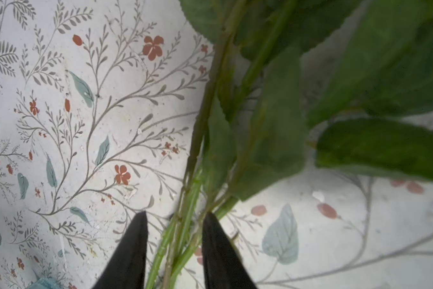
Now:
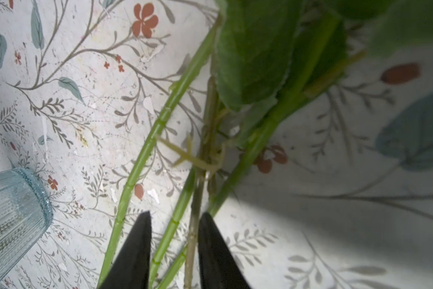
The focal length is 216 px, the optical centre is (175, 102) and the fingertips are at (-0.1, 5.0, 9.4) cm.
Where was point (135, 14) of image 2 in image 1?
[116, 171]
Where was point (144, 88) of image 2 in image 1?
[129, 215]
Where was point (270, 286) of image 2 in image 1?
out of view
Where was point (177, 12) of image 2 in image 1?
[140, 171]
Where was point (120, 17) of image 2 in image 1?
[106, 171]
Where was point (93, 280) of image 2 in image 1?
out of view
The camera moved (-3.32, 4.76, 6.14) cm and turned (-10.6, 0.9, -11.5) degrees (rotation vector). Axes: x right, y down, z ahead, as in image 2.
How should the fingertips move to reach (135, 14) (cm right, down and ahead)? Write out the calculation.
Same point in image 1: (116, 171)
Lens distortion: small, but non-square pixels can throw off triangulation
Estimated depth ≈ 10.4 cm
Right of the camera ≈ -1.9 cm
Down from the camera ≈ -3.9 cm
From the fingertips = (right, down, depth) - fingertips = (-1.9, -3.9, 10.4) - (-0.1, 5.0, 9.4) = (-1.8, -8.9, 1.0) cm
Between the fingers? no
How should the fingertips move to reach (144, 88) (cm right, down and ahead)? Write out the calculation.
Same point in image 1: (129, 215)
Lens distortion: small, but non-square pixels can throw off triangulation
Estimated depth ≈ 11.2 cm
Right of the camera = (x - centre x) · depth / focal length = (144 - 175) · 11.2 / 216 = -1.6 cm
Down from the camera = (y - centre y) · depth / focal length = (88 - 102) · 11.2 / 216 = -0.7 cm
From the fingertips = (right, down, depth) - fingertips = (-1.6, -0.7, 11.2) - (-0.1, 5.0, 9.4) = (-1.5, -5.7, 1.8) cm
Between the fingers? no
